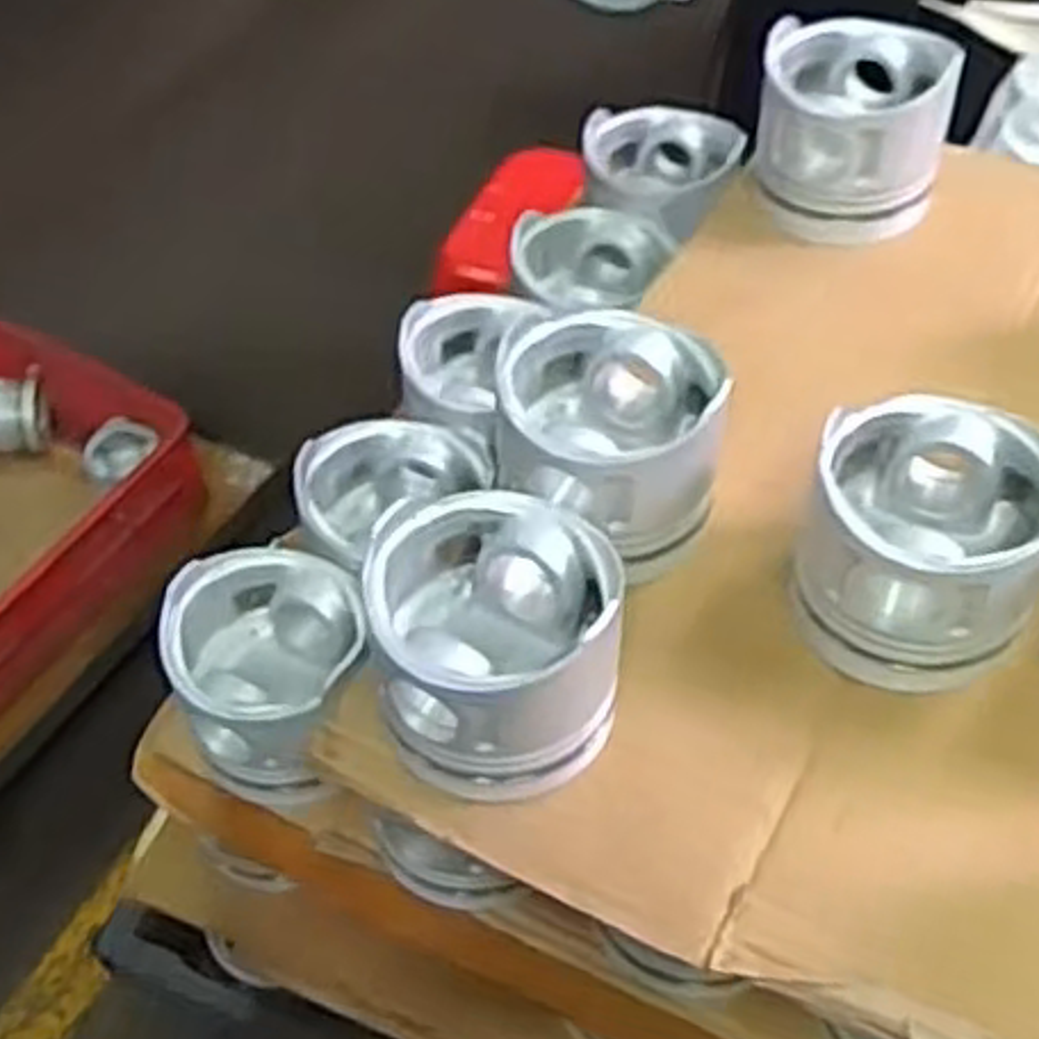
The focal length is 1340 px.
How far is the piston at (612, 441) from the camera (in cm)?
64.4
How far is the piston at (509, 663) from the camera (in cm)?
57.5
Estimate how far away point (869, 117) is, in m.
0.74
